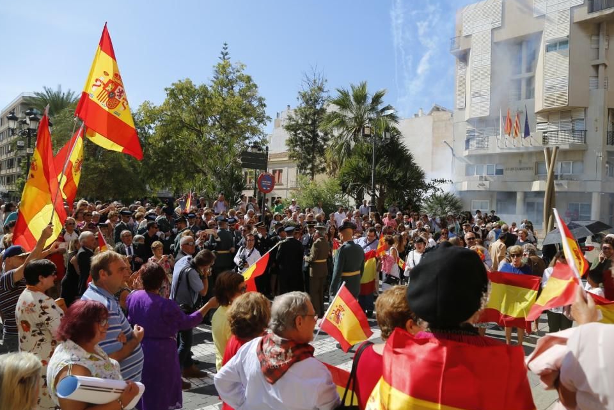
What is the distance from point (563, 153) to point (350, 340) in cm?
3426

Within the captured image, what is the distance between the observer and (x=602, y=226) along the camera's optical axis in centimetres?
979

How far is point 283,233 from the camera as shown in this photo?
10.0m

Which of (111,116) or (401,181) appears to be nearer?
(111,116)

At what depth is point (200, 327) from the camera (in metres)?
8.06

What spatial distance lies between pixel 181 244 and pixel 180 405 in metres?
3.10

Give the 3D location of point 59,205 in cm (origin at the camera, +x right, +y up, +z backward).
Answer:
(-299, 0, -550)

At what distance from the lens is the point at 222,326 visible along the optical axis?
4.02 meters

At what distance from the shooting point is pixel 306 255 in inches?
428

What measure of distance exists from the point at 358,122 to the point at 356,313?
27104 millimetres

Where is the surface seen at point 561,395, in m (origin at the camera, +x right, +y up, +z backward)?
(1.00, -0.75, -1.79)

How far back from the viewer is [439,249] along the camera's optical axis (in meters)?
1.93

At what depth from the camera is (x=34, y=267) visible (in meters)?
3.89

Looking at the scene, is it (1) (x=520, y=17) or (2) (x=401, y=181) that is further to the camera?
(1) (x=520, y=17)

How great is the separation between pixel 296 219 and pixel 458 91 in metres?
28.7

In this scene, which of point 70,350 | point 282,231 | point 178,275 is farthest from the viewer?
point 282,231

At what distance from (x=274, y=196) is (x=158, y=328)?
40.2 m

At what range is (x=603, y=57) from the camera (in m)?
31.1

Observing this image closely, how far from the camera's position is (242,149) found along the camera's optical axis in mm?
28764

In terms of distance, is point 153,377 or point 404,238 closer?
point 153,377

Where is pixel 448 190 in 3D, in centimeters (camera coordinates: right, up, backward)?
(1162, 121, -3762)

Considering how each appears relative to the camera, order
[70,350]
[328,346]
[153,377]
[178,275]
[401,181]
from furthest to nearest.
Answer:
[401,181], [328,346], [178,275], [153,377], [70,350]

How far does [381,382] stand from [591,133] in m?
35.4
